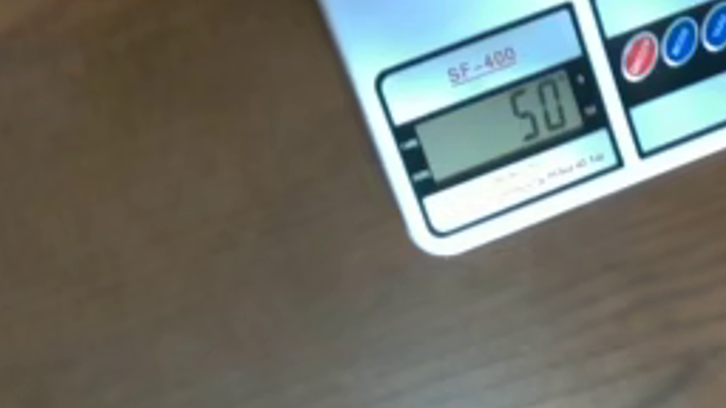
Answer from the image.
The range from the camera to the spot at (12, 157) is 31cm.
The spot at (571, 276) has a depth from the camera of 31cm.
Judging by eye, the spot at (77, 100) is 31cm from the camera.
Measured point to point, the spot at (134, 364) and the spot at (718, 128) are 21cm apart.
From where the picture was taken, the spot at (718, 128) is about 30cm away.
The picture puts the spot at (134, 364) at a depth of 31cm.
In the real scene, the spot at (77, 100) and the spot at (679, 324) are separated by 21cm, point to point.
